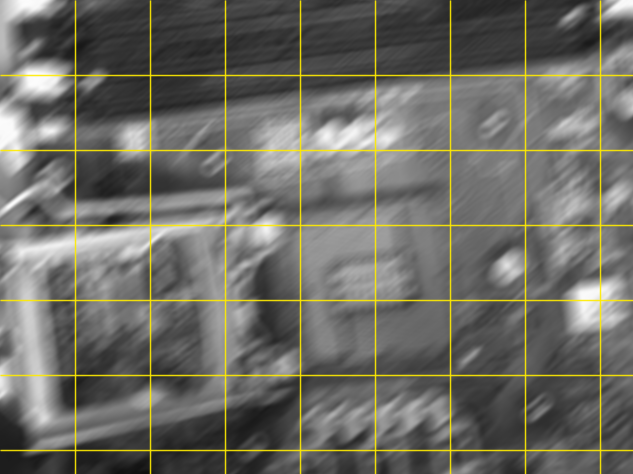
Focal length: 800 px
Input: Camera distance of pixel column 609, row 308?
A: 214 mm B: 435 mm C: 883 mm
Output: A
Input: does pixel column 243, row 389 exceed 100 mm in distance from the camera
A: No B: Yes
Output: B
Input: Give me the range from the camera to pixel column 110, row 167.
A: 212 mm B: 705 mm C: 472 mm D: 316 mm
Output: A
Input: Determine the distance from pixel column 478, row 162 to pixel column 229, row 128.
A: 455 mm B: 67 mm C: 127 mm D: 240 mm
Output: B
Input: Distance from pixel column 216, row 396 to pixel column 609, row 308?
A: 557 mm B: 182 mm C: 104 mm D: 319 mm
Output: C
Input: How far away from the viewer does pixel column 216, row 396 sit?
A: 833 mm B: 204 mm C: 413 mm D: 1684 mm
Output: B
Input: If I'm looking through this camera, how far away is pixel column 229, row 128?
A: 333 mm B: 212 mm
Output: B
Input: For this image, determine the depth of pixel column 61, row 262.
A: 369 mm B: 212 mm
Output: B
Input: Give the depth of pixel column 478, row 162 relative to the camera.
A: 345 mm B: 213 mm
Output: B
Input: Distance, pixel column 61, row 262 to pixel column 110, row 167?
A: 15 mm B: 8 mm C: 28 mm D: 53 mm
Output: C
